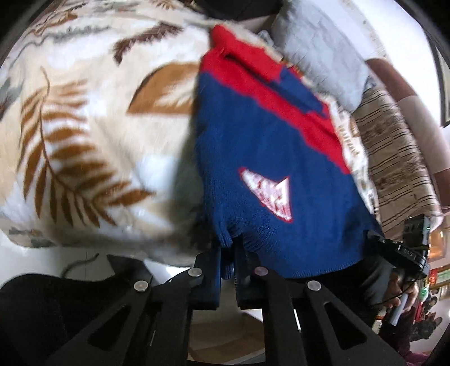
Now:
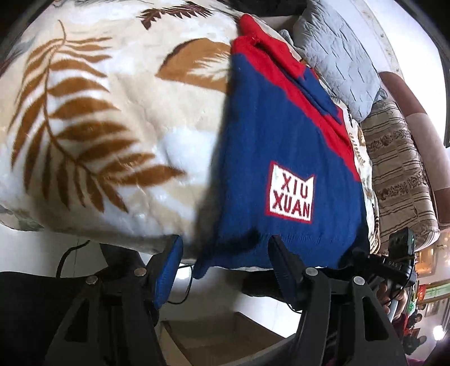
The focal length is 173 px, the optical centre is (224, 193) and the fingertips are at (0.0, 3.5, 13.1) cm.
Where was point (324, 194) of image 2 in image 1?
[301, 193]
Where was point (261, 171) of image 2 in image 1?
[232, 179]
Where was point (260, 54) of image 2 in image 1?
[229, 66]
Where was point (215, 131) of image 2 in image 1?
[180, 152]
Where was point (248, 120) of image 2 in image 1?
[213, 135]
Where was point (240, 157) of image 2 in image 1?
[209, 170]
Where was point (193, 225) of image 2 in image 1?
[170, 232]
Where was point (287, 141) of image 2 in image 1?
[257, 147]
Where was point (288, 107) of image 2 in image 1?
[259, 114]
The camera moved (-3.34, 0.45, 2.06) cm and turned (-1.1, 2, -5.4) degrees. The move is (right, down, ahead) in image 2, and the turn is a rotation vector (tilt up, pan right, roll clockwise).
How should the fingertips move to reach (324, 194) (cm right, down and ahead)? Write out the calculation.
Match in image 1: (301, 193)
Lens distortion: too large to triangulate
Depth by eye: about 19.1 cm
Right of the camera: about 12.6 cm
Down from the camera: about 0.1 cm
Offset = (right, down, depth) - fingertips = (12.6, 0.1, 19.1) - (0.0, 3.5, 13.1) = (12.6, -3.4, 6.0) cm
Between the fingers? no
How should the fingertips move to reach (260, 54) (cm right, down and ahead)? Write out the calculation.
Match in image 1: (229, 66)
Lens distortion: too large to triangulate
Depth by eye: about 18.9 cm
Right of the camera: about 5.4 cm
Down from the camera: about -20.5 cm
Offset = (right, down, depth) - fingertips = (5.4, -20.5, 18.9) - (0.0, 3.5, 13.1) = (5.4, -24.0, 5.8) cm
Between the fingers? no
